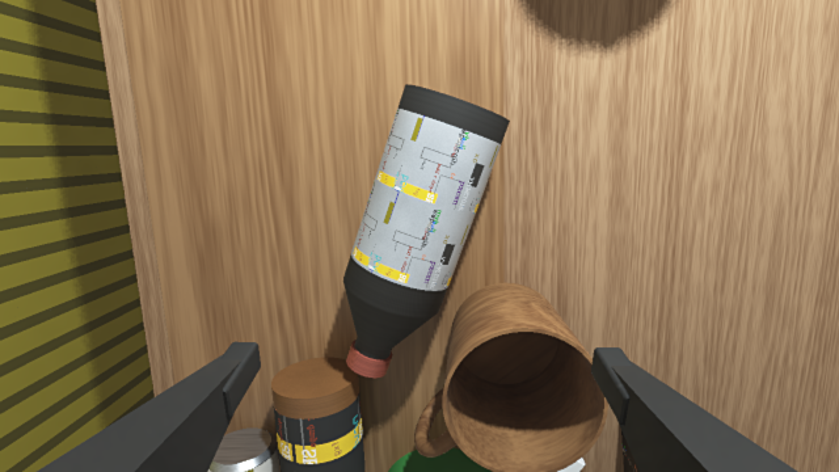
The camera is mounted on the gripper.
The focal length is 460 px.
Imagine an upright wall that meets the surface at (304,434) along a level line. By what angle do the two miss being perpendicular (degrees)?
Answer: 1°
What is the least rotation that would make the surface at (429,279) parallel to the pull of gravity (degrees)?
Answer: 54°
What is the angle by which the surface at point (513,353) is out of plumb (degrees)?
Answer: 90°
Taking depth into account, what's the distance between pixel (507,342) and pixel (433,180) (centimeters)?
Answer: 15.4cm
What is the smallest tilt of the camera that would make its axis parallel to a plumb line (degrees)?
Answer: 12°
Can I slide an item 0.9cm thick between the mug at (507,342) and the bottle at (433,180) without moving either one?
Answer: yes
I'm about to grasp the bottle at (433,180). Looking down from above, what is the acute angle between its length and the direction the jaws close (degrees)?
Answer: 72°
